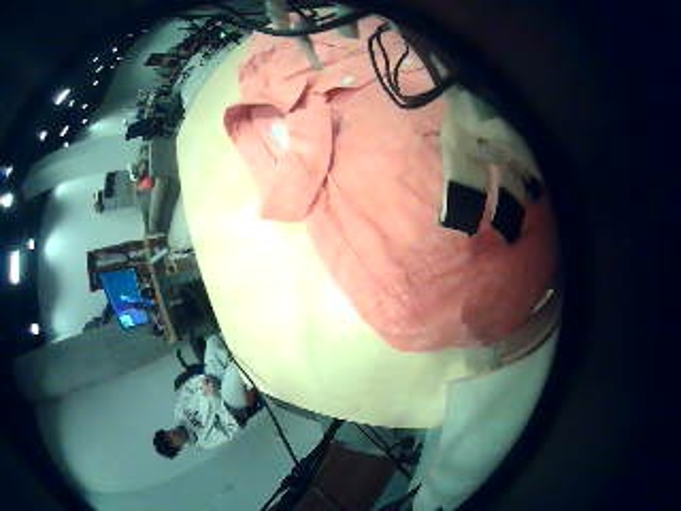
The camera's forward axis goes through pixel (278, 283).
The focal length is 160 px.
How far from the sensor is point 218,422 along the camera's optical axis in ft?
2.917

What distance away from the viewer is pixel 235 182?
19.9 cm

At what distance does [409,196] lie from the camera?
79mm

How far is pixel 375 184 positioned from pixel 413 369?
162 mm

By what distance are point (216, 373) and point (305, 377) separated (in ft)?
3.612

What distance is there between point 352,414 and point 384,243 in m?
0.215

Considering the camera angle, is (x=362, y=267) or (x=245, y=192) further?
(x=245, y=192)

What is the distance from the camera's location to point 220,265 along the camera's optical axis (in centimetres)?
27.9

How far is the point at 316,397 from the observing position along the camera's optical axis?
0.199 metres

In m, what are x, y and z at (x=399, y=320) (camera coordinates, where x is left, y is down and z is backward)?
(-0.089, 0.027, -0.098)

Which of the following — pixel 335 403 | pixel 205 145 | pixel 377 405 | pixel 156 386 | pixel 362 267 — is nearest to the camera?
pixel 362 267

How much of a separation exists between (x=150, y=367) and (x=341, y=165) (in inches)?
101.05

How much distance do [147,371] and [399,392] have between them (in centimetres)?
250.6

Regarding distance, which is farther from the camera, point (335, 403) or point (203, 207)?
point (203, 207)

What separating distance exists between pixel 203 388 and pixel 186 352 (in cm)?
113.0

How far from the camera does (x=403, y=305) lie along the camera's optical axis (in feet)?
0.310

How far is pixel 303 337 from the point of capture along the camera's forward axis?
0.612 ft

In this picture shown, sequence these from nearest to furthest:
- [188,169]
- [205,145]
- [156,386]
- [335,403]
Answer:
[335,403] < [205,145] < [188,169] < [156,386]

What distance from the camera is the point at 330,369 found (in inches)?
6.70

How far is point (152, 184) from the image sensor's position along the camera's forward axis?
1.944m

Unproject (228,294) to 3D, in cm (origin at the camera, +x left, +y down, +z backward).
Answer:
(9.1, 2.1, -28.4)

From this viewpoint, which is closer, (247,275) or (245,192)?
(245,192)

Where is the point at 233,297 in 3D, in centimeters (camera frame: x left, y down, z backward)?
(8.0, 2.4, -27.4)
